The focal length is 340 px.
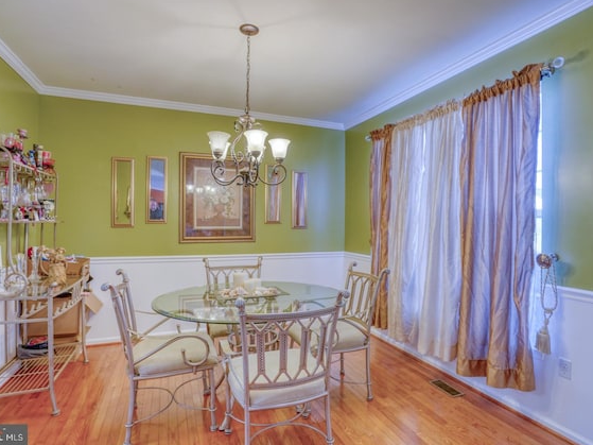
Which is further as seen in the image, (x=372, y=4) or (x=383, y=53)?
(x=383, y=53)

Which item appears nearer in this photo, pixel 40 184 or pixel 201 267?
pixel 40 184

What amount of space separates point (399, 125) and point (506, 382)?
2.34 m

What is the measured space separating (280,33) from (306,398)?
2336 mm

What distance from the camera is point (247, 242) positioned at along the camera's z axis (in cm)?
413

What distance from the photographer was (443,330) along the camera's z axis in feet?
9.10

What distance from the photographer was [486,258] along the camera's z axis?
2442 millimetres

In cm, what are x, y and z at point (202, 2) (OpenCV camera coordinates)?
(-57, -133, 205)

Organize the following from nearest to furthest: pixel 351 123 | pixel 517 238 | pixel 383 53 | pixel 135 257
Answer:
pixel 517 238 → pixel 383 53 → pixel 135 257 → pixel 351 123

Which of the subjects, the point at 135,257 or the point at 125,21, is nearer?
the point at 125,21

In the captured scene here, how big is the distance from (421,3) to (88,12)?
2.08m

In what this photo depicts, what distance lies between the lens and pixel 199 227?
12.8 ft

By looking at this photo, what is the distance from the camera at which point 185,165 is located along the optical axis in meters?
3.84

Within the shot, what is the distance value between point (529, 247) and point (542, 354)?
2.21ft

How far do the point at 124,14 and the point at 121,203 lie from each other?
2.00 metres

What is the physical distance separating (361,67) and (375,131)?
0.92 meters

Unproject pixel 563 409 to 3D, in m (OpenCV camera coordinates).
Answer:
(1.62, 1.13, 2.08)

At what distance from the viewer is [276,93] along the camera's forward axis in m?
3.51

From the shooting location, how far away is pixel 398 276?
10.8 feet

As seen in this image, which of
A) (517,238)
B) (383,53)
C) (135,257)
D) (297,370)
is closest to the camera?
(297,370)

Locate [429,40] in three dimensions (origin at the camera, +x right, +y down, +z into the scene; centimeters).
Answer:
(97, -133, 249)

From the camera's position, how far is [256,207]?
416cm

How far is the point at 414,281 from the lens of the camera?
10.5ft
